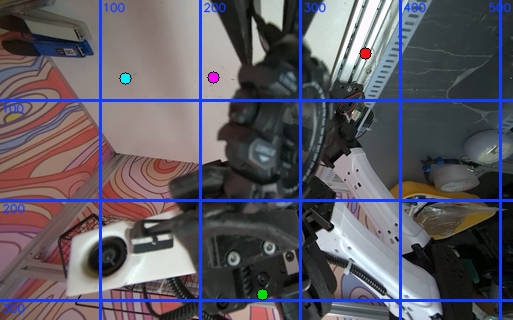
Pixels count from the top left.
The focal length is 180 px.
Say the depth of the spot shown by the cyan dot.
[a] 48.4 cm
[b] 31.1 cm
a

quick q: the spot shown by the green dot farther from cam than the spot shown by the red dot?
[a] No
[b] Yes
a

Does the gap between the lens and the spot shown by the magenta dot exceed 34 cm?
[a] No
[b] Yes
b

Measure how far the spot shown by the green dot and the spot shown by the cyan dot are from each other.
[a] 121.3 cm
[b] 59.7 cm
b

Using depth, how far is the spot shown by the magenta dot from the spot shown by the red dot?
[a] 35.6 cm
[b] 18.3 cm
a

